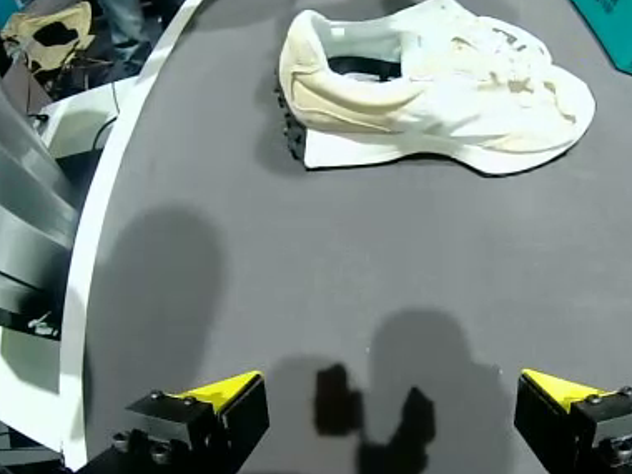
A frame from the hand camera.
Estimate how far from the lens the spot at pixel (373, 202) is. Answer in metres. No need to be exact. The distance from the camera to the spot at pixel (373, 202) is 0.28m.
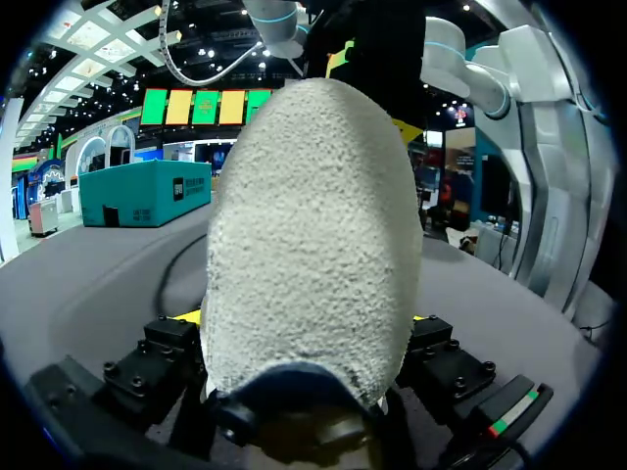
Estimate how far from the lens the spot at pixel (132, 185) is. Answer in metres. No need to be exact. The distance from the camera to the spot at pixel (132, 185) is 0.32m.
